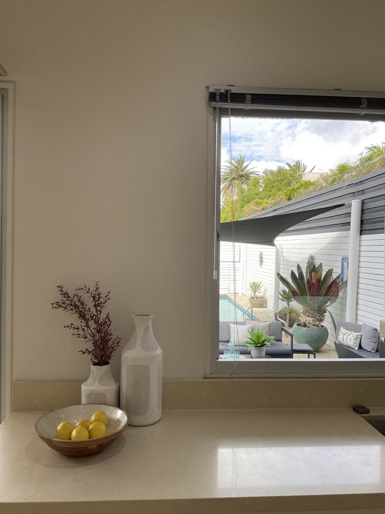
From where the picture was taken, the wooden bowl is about 1.57 m away.
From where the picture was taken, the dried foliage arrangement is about 1.76 m away.
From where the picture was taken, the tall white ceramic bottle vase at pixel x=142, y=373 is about 1.62 m away.
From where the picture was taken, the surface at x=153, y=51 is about 1.76 m away.
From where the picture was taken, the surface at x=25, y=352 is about 1.75 m away.
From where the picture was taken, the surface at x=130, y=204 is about 1.76 m away.
